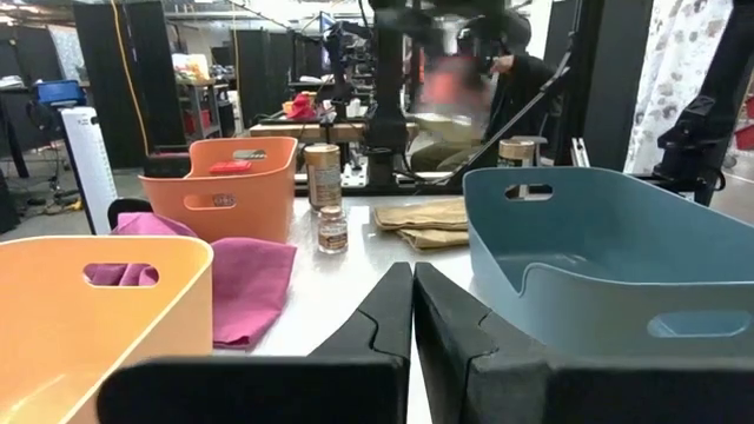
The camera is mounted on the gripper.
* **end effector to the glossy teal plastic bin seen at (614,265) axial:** 29.4 cm
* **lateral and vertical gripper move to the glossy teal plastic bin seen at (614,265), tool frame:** 25.8 cm to the right and 14.7 cm down
